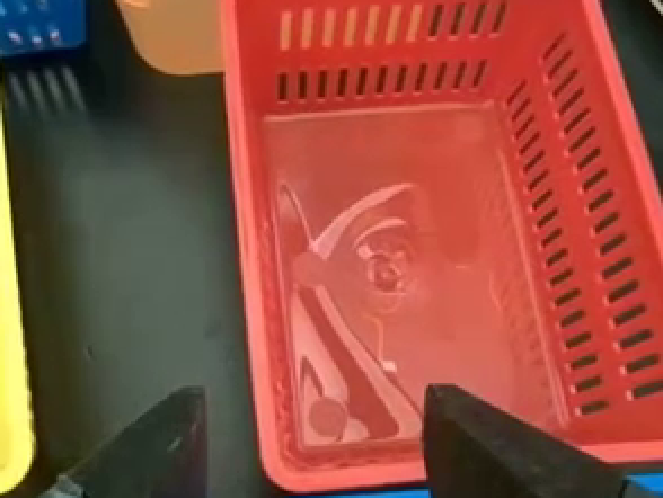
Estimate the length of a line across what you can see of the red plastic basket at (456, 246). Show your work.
True size: about 11.4 cm
Opposite edges: (241, 238), (658, 199)
Size in pixels = sqrt((658 - 241)^2 + (238 - 199)^2) = 419 px
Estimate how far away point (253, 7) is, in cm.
22.5
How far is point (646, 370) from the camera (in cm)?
20.0
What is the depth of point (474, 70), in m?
0.26
